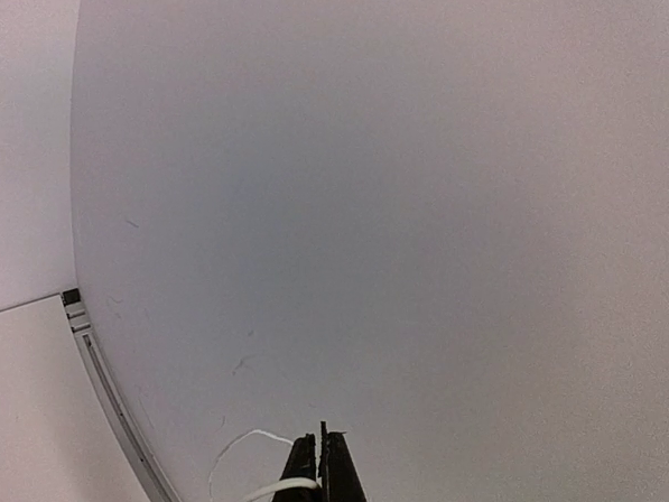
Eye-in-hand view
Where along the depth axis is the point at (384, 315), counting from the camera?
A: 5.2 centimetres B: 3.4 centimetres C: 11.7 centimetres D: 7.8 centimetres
C
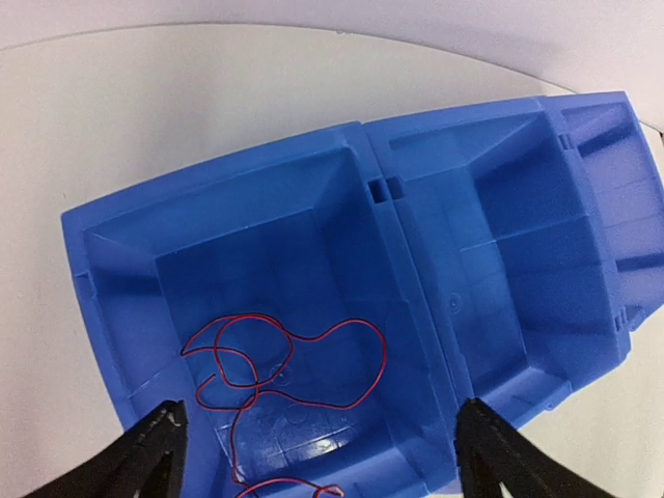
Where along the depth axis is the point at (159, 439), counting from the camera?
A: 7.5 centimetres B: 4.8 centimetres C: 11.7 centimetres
A
